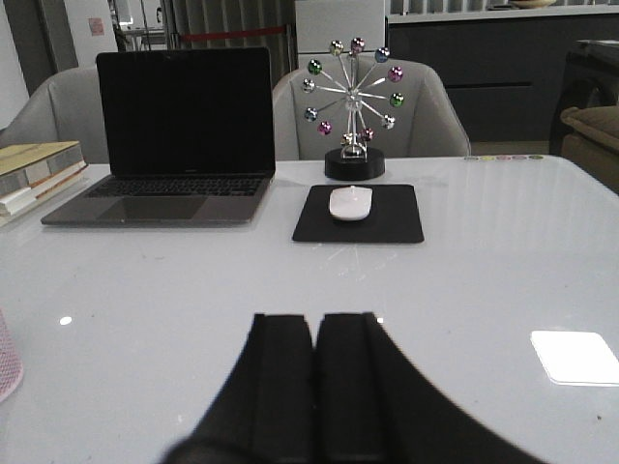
### Does the camera see the spot at (x=54, y=107) from a shorter distance than the spot at (x=30, y=358)?
Options: Yes | No
No

### the spot at (x=361, y=343) further from lens than the spot at (x=388, y=287)
Options: Yes | No
No

### In terms of distance to the camera, which is greater: the spot at (x=177, y=320) or the spot at (x=369, y=209)?
Options: the spot at (x=369, y=209) | the spot at (x=177, y=320)
the spot at (x=369, y=209)

### How far into the scene is the spot at (x=405, y=317), counting from the camera?
Options: 24 centimetres | 44 centimetres
44 centimetres

### Can you estimate how far the spot at (x=361, y=343) is from the spot at (x=30, y=358)?
Options: 41 centimetres | 74 centimetres
41 centimetres

